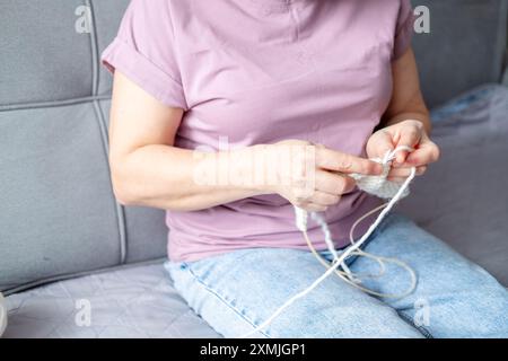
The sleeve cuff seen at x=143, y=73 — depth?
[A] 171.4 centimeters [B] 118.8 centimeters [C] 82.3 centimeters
[A] 171.4 centimeters

